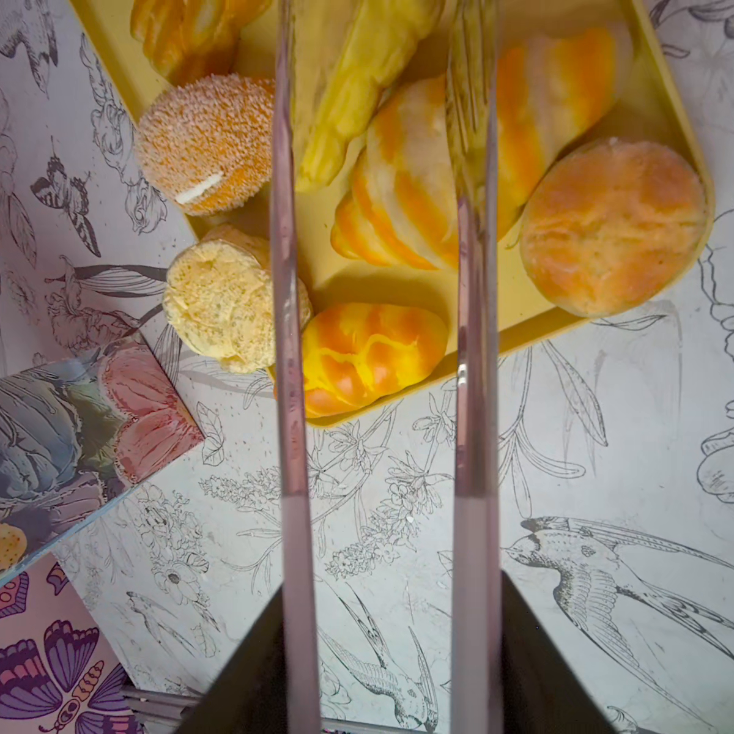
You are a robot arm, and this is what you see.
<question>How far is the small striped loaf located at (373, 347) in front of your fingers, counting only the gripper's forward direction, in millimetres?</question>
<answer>Roughly 146mm</answer>
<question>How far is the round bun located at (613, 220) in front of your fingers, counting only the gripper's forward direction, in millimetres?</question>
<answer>Roughly 100mm</answer>
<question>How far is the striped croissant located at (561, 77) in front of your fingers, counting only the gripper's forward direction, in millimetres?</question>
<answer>Roughly 124mm</answer>
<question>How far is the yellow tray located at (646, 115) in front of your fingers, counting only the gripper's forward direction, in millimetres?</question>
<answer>Roughly 132mm</answer>
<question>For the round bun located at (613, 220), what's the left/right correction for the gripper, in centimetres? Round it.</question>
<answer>8cm right</answer>
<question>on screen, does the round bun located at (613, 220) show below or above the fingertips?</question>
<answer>Above</answer>
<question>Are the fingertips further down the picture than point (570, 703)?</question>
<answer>No</answer>
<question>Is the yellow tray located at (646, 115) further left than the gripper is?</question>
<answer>No</answer>
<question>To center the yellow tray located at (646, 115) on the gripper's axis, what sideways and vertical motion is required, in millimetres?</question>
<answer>101mm right and 96mm up</answer>
